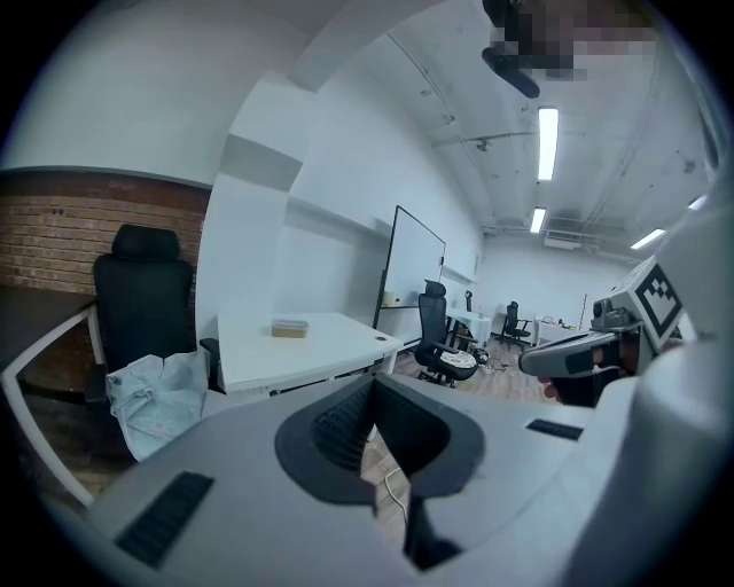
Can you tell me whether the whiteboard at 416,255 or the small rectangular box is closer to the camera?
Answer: the small rectangular box
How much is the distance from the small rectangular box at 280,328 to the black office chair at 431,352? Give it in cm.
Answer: 133.9 centimetres
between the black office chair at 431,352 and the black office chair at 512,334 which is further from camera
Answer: the black office chair at 512,334
